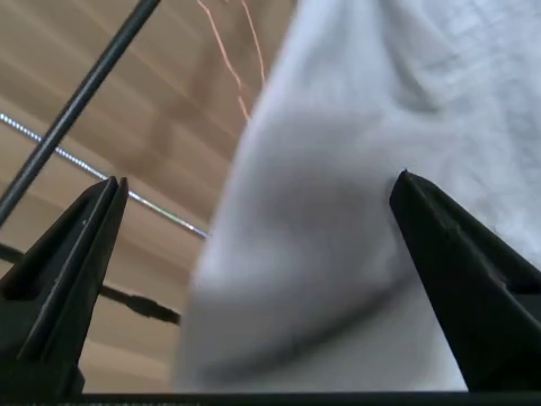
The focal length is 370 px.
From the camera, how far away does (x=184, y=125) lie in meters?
0.845

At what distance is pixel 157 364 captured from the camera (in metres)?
1.095

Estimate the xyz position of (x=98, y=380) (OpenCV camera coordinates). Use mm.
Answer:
(-484, 501, 981)

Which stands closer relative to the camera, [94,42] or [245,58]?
[94,42]

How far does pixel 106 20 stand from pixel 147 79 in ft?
0.431

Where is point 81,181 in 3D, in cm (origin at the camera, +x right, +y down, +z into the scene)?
(-40.3, -4.7, 74.4)

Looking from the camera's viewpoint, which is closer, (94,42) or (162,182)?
(94,42)

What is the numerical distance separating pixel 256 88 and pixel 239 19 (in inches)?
6.51

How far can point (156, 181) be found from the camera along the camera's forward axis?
33.49 inches

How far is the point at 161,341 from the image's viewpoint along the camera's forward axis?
3.498ft

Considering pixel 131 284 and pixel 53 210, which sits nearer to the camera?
pixel 53 210

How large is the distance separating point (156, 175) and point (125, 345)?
1.655ft

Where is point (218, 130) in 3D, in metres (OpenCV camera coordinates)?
(-0.132, -0.181, 0.905)

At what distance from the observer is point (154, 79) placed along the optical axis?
761 mm

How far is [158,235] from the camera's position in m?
0.912

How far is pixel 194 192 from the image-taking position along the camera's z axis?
932 millimetres

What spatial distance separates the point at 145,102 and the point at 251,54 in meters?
0.288

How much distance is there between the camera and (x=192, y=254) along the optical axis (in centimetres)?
100.5

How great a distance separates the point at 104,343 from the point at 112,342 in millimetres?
21

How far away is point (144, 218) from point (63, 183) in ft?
0.681

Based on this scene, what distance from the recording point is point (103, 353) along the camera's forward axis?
0.953 m
